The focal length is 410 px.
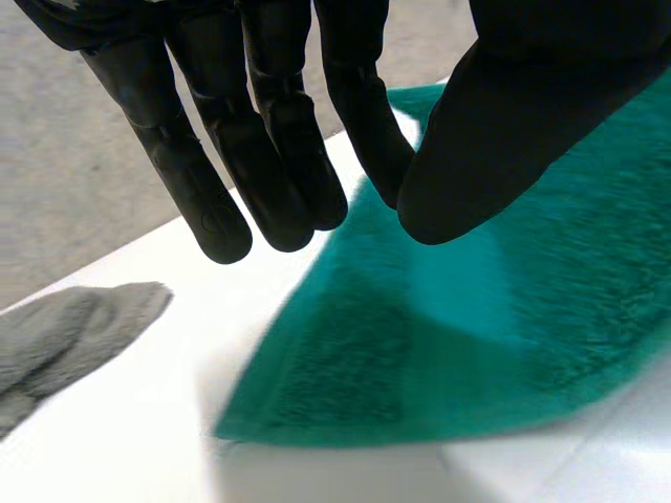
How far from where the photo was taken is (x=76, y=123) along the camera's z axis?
0.484 m

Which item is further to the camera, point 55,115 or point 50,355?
point 55,115

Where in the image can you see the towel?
(472,347)

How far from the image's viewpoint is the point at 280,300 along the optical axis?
0.225 m

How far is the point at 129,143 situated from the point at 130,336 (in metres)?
0.355

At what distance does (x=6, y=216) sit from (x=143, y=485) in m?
0.472

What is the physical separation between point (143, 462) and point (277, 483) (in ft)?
0.208

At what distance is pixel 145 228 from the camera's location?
54.7 cm

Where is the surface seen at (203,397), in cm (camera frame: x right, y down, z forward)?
(-5.7, 6.1, 17.6)

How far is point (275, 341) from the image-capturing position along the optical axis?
193mm

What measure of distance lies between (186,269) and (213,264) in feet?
0.099

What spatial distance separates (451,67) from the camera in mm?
721

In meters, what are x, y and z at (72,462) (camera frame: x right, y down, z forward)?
(-0.111, 0.087, 0.171)

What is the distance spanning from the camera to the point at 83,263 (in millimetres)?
522

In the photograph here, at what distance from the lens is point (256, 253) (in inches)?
11.85

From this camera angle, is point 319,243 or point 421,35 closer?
point 319,243

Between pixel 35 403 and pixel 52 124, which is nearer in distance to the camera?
pixel 35 403

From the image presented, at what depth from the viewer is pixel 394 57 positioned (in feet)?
2.175
